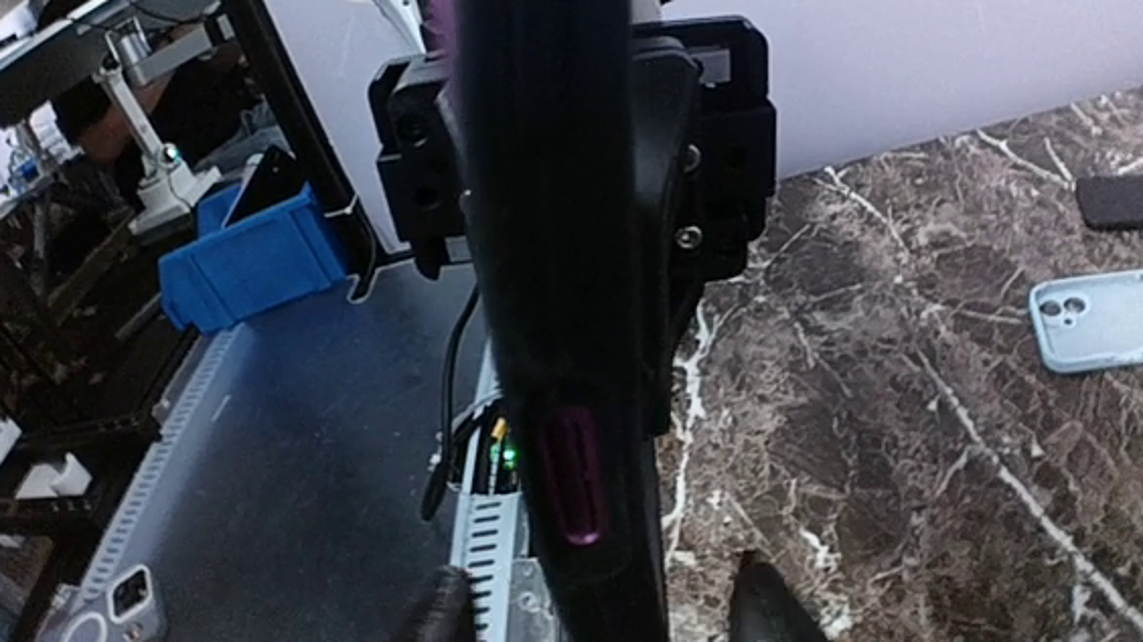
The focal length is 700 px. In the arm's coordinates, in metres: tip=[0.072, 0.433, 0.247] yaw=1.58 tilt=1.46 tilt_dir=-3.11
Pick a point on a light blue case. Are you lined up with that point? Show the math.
Light blue case: at (1097, 323)
Going straight down, the gripper lands: below the image
Offset right in the image ≈ 0.271 m
Offset up in the image ≈ 0.236 m
Image right, in the arm's axes = (cos(yaw), sin(yaw)) = (cos(1.58), sin(1.58)) = (-0.009, 1.000)
Image up, in the arm's axes = (-sin(yaw), cos(yaw)) = (-1.000, -0.009)
Move = offset right × image right + offset up × image up = 0.271 × (-0.009, 1.000) + 0.236 × (-1.000, -0.009) = (-0.238, 0.269) m
Target = tip + move = (0.072, 0.433) + (-0.238, 0.269) = (-0.166, 0.702) m
Distance to move = √((-0.238)² + 0.269²) = 0.359 m
Lined up (within 0.02 m)? 0.359 ≥ 0.02, so no
